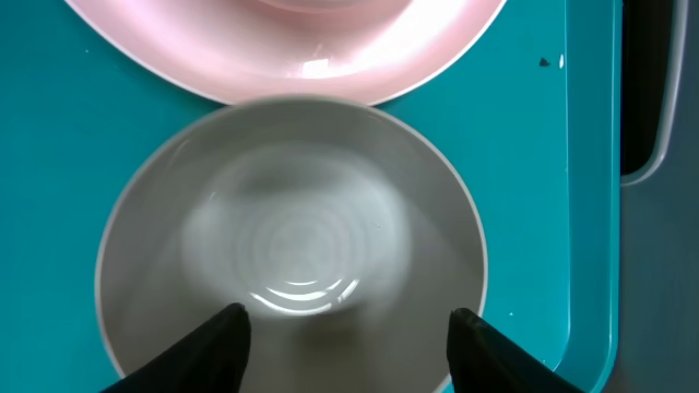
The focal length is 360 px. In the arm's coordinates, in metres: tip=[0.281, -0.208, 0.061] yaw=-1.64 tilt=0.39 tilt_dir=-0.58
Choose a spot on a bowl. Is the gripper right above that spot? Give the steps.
Bowl: pixel (295, 213)
Where the gripper would land: (319, 256)
Gap right in the picture: about -0.011 m
Gap up in the picture: about 0.020 m
Picture right, in the arm's axes = (cos(yaw), sin(yaw)) = (cos(-1.64), sin(-1.64)) = (-0.069, -0.998)
Picture up, in the arm's axes = (-sin(yaw), cos(yaw)) = (0.998, -0.069)
Move = gap right * picture right + gap up * picture up = -0.011 * (-0.069, -0.998) + 0.020 * (0.998, -0.069) = (0.021, 0.010) m
Target = tip + move = (0.281, -0.208) + (0.021, 0.010) = (0.302, -0.198) m
Distance to move = sqrt(0.021^2 + 0.010^2) = 0.023 m
Lined up (within 0.02 m)? 0.023 >= 0.02, so no
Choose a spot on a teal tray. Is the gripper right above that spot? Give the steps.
Teal tray: pixel (518, 118)
Where the gripper would land: (319, 256)
Gap right in the picture: about 0.095 m
Gap up in the picture: about 0.064 m
Picture right, in the arm's axes = (cos(yaw), sin(yaw)) = (cos(-1.64), sin(-1.64)) = (-0.069, -0.998)
Picture up, in the arm's axes = (-sin(yaw), cos(yaw)) = (0.998, -0.069)
Move = gap right * picture right + gap up * picture up = 0.095 * (-0.069, -0.998) + 0.064 * (0.998, -0.069) = (0.057, -0.099) m
Target = tip + move = (0.281, -0.208) + (0.057, -0.099) = (0.338, -0.307) m
Distance to move = sqrt(0.057^2 + (-0.099)^2) = 0.114 m
Lined up (within 0.02 m)? 0.114 >= 0.02, so no
